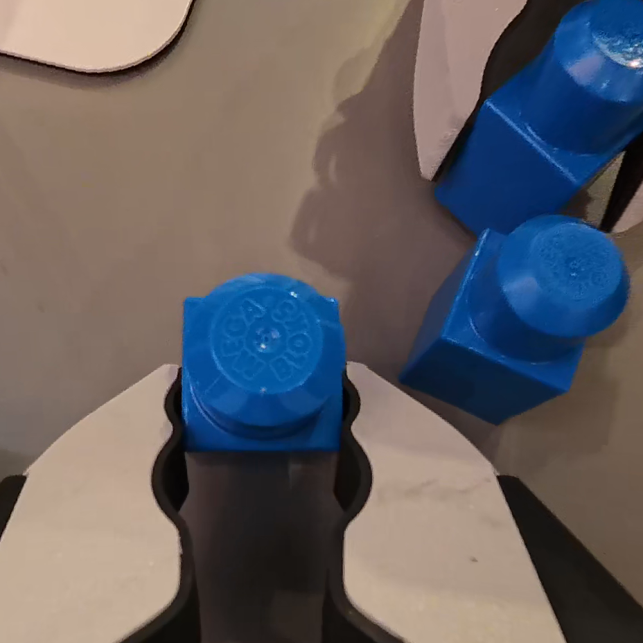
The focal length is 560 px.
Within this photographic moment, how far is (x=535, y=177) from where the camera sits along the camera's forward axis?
0.497 ft

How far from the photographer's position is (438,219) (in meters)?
0.19

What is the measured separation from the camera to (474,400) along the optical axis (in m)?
0.15

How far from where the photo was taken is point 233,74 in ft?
0.66

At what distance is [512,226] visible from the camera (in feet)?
0.54

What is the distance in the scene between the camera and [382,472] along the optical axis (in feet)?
0.30

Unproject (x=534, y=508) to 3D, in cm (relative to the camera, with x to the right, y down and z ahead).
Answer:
(3.3, 2.9, 8.6)

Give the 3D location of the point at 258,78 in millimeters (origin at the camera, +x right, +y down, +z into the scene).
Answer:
(-22, -78, 201)

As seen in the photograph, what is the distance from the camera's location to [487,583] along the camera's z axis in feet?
0.24

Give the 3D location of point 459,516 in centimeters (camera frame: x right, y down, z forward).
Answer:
(2.1, 3.0, 8.3)

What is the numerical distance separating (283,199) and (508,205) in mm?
66

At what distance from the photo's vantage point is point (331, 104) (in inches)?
7.88

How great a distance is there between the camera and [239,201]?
7.21 inches
